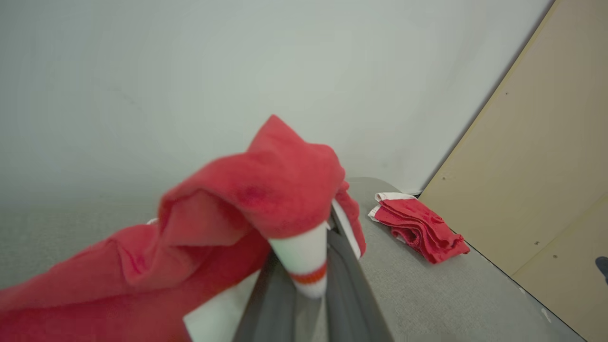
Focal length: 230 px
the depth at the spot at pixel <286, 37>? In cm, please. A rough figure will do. ~48 cm.
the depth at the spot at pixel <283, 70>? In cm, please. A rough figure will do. ~52 cm.
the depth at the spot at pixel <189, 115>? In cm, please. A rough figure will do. ~46 cm.
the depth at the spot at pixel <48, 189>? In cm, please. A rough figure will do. ~38 cm.
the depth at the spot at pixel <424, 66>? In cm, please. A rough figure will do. ~79 cm.
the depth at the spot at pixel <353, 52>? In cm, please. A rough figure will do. ~60 cm.
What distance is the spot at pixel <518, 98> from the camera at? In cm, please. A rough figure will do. ~96 cm.
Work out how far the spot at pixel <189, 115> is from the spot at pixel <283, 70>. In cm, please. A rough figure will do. ~23 cm.
